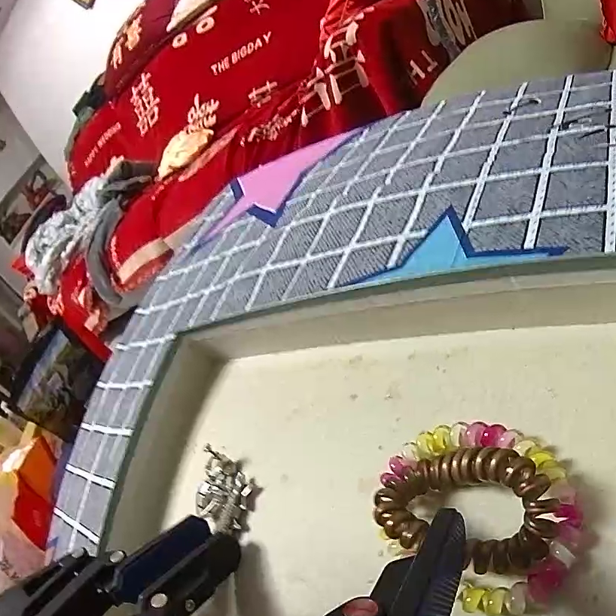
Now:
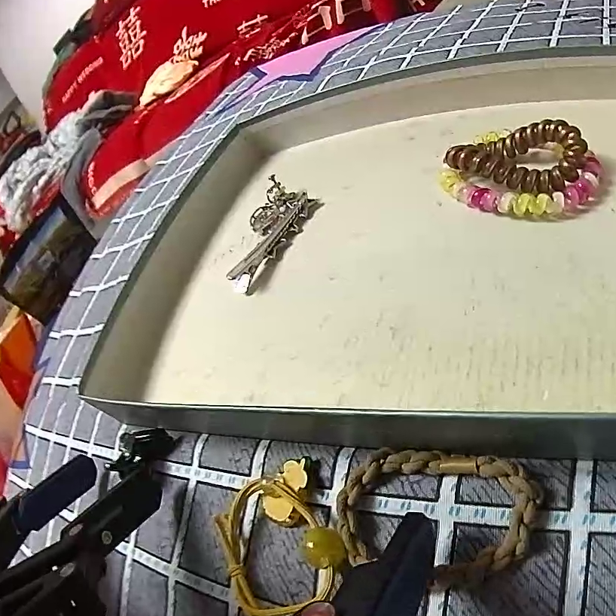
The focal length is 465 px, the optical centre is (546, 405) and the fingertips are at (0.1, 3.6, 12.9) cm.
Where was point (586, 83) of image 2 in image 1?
[576, 303]
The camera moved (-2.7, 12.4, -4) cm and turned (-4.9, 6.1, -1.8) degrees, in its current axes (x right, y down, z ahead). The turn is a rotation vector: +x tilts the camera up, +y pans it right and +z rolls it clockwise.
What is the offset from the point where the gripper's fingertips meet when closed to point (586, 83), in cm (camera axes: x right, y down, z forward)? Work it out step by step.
Match in image 1: (576, 303)
Lens distortion: too large to triangulate
Depth ≈ 20.9 cm
Right of the camera ≈ 2.2 cm
Down from the camera ≈ -17.7 cm
Offset = (right, down, depth) - fingertips = (2.2, -17.7, 20.9) - (0.1, 3.6, 12.9) = (2.1, -21.3, 8.0) cm
Is that point where the fingertips would close? no
